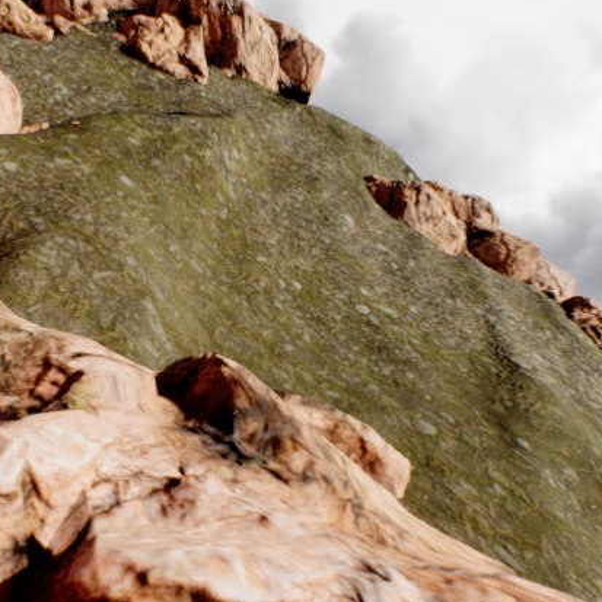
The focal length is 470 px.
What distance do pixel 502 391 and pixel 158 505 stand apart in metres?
28.4

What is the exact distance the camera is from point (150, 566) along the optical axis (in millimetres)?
7155

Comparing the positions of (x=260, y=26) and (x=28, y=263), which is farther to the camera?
(x=260, y=26)

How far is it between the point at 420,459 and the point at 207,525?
1537 cm

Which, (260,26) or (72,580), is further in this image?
(260,26)

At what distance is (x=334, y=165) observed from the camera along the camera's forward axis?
68918 mm

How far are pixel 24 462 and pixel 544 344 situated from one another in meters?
47.2

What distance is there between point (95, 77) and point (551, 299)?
64.6 metres

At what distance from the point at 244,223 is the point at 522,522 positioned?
28.5 m

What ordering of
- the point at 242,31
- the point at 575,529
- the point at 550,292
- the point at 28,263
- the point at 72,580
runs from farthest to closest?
the point at 242,31
the point at 550,292
the point at 575,529
the point at 28,263
the point at 72,580

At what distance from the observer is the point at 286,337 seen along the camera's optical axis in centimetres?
2971

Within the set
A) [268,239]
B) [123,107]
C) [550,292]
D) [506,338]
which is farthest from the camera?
[550,292]

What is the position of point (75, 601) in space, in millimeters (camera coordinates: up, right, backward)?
(-4669, -3508, -6583)

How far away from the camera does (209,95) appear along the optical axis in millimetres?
66153

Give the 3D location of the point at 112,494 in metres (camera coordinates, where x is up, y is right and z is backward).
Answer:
(-4.91, -4.77, -11.01)

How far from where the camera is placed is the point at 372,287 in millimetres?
42396

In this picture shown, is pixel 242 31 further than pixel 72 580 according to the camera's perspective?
Yes

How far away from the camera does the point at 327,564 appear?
955 cm

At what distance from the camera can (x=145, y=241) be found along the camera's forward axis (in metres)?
26.3

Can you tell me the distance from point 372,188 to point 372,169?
1157 centimetres

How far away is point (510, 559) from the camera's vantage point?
65.1 ft

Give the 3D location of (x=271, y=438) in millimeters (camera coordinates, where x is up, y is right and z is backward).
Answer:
(-4962, -1108, -16496)

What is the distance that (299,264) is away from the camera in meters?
40.1
